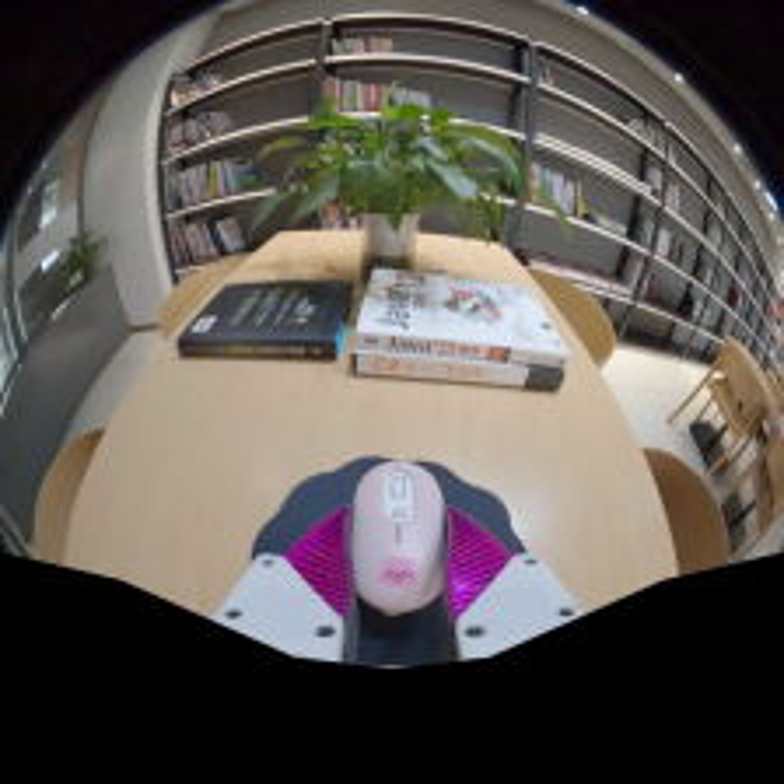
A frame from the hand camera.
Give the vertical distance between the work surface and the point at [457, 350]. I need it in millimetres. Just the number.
41

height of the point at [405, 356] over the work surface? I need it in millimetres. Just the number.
30

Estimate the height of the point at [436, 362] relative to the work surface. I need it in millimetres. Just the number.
25

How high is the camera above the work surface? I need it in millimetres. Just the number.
243

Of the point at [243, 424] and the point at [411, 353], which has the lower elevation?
point at [243, 424]

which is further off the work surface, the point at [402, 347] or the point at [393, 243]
point at [393, 243]

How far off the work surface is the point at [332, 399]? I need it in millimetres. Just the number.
0

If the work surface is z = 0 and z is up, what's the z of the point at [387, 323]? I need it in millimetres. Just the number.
53

